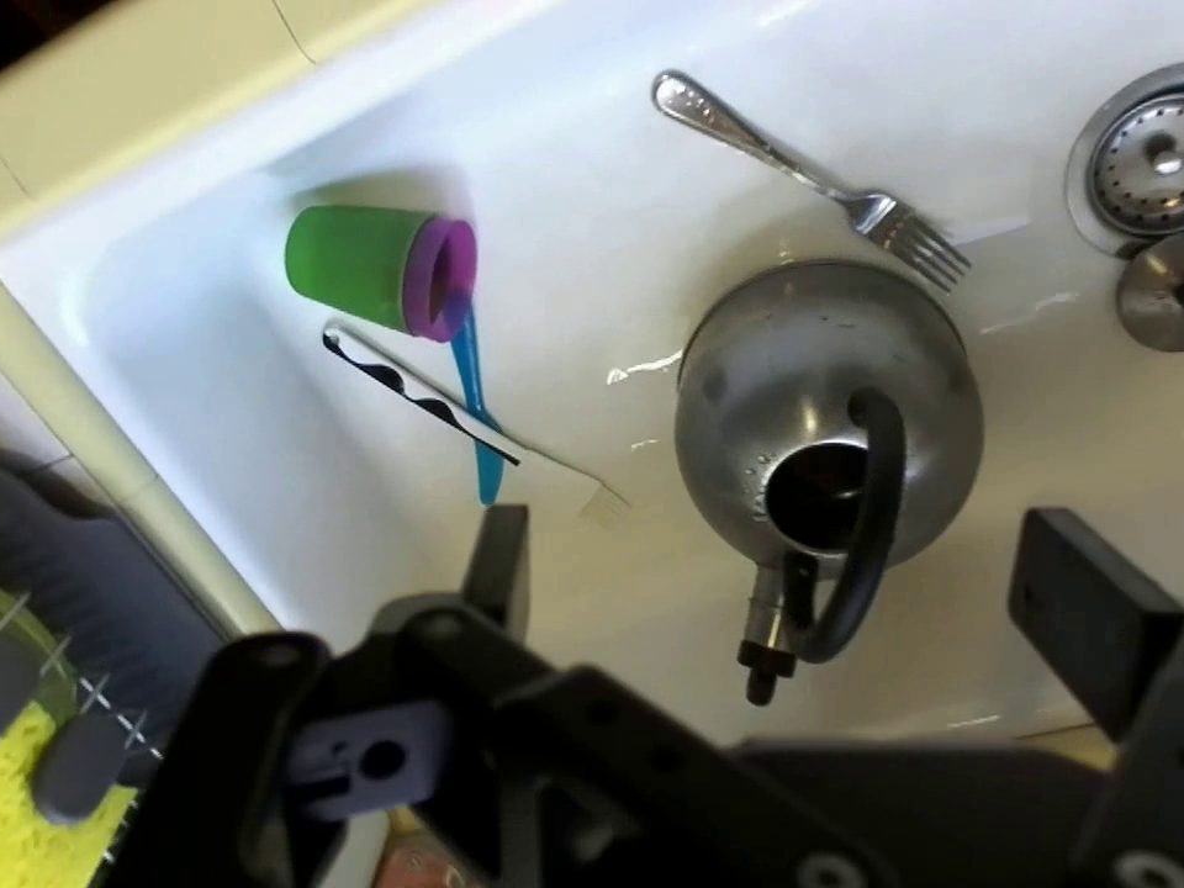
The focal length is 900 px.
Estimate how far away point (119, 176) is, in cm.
42.1
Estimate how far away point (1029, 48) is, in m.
0.49
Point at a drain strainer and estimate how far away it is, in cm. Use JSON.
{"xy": [1175, 156], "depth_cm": 50.7}
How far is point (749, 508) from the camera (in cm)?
52.1
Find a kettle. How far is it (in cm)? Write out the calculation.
Position in the image: (830, 398)
Edges: (697, 507), (982, 422)
Apparent size = sqrt((982 - 697)^2 + (507 - 422)^2) = 297 px
True size: about 17.0 cm
Distance = focal length * true size / apparent size = 900 * 17.0 / 297 = 51.5 cm
